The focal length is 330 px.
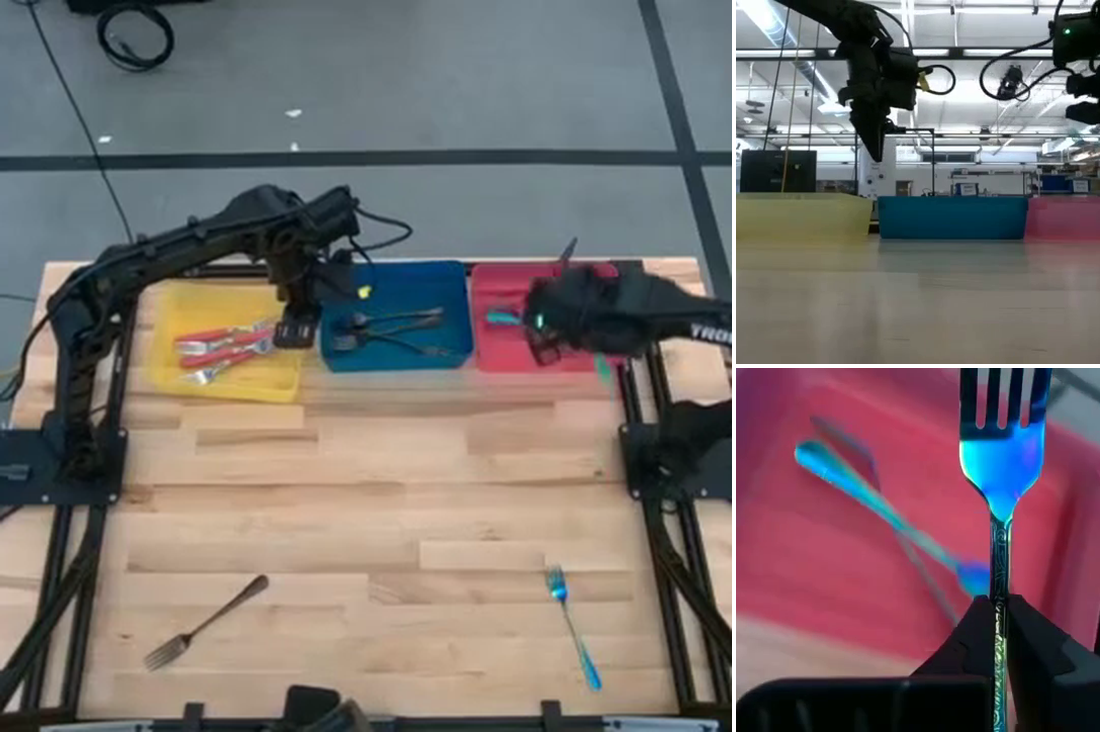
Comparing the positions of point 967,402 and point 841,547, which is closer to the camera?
point 967,402

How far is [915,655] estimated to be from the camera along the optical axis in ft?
0.80

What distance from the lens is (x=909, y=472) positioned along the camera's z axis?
0.27 metres

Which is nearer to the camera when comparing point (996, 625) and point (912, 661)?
point (996, 625)

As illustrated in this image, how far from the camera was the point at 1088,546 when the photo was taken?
0.806ft

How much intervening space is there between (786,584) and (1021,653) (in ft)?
0.64

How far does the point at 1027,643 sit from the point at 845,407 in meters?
0.25

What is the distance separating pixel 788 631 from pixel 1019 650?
0.19 meters

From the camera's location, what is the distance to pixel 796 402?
26.1 cm

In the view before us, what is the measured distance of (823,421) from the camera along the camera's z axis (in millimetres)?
262

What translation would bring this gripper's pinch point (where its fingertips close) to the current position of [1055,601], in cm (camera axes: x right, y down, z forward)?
(8.5, 2.3, 15.0)

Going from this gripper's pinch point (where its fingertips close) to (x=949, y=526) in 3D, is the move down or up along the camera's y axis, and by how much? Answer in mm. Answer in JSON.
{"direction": "up", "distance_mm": 38}

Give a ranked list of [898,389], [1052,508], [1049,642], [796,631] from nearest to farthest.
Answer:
[1049,642] < [796,631] < [898,389] < [1052,508]

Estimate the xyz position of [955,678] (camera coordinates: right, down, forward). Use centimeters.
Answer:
(0.4, 1.4, 3.5)

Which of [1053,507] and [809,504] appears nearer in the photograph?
[809,504]

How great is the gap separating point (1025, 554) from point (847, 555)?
0.14 m

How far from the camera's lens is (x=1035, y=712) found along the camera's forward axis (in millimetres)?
69

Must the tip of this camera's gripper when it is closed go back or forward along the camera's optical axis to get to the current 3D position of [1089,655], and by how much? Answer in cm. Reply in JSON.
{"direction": "back", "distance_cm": 4.5}

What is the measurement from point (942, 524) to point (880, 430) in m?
0.09

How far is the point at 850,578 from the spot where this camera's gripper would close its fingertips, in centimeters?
15.9

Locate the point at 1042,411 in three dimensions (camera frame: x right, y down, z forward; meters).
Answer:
(0.034, -0.038, 0.085)

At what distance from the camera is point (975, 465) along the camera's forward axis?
0.09 meters

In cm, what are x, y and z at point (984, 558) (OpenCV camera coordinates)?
(5.5, 0.7, 26.5)

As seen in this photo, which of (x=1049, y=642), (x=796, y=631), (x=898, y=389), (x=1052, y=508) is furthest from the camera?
(x=1052, y=508)

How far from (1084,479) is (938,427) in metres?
0.13

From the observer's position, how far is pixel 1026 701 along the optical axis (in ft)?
0.25

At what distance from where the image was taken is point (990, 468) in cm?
8.9
